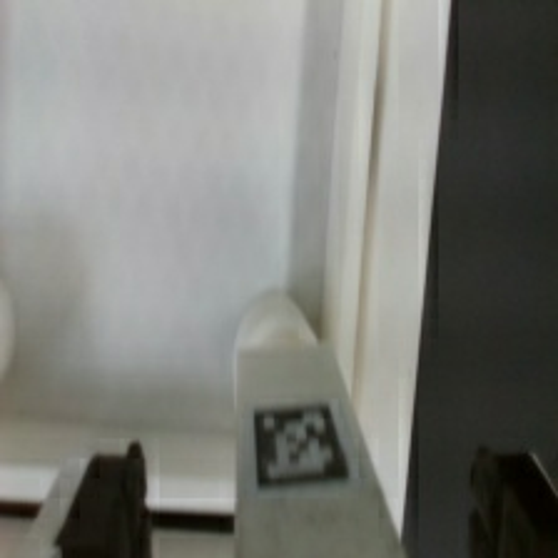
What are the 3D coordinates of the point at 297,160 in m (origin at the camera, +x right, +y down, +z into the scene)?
(0.006, -0.026, 0.157)

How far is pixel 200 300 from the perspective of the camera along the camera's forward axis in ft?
0.508

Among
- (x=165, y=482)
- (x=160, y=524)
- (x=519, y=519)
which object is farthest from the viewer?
(x=160, y=524)

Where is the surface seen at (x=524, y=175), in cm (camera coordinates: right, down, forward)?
(10.7, -2.5, 17.5)

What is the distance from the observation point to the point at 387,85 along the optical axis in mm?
134

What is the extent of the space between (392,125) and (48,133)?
12.2cm

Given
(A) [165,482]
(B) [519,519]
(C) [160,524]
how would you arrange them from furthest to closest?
(C) [160,524] → (A) [165,482] → (B) [519,519]

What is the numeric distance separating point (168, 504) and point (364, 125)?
9.8 cm

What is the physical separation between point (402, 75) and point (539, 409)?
120 millimetres

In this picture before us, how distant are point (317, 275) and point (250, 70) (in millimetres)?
53

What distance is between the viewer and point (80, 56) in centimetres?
14.2

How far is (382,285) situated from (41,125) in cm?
12.6

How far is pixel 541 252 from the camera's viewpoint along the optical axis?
0.180 meters

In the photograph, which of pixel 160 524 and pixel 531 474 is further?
pixel 160 524

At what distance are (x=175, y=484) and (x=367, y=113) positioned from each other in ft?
0.316

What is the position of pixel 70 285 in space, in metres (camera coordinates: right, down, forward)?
(-0.079, 0.002, 0.147)

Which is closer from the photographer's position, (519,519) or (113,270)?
(519,519)

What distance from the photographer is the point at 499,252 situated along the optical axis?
176 millimetres

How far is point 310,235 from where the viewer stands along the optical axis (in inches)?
6.28

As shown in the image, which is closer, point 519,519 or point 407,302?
point 519,519

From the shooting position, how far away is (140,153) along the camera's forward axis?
14.8 cm

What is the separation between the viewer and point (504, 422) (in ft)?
0.599

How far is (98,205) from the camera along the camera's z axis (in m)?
0.147
